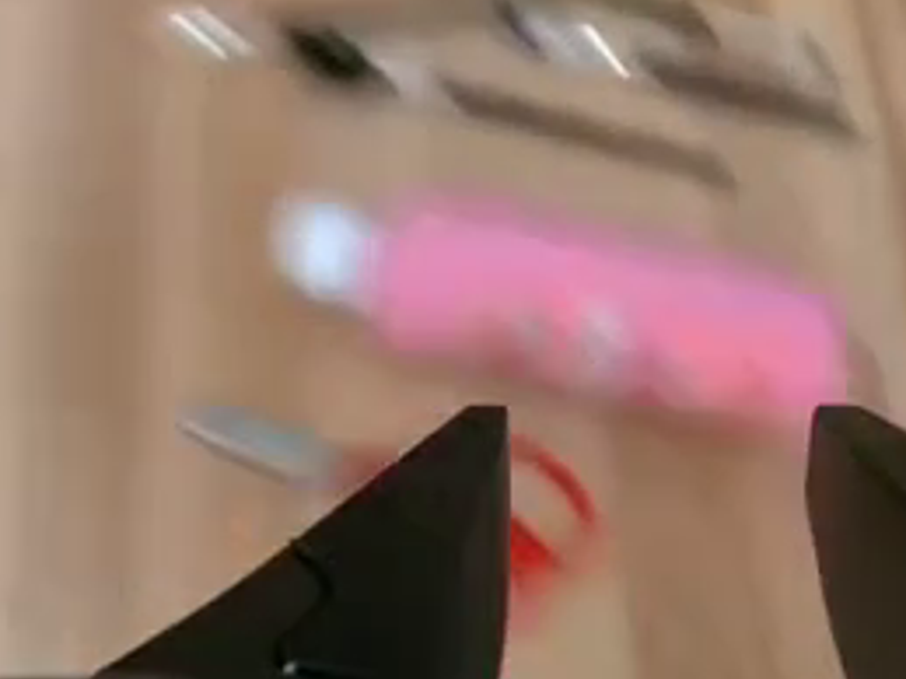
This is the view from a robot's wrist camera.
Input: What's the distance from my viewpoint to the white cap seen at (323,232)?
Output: ~32.7 cm
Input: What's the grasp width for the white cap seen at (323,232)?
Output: ~2.8 cm
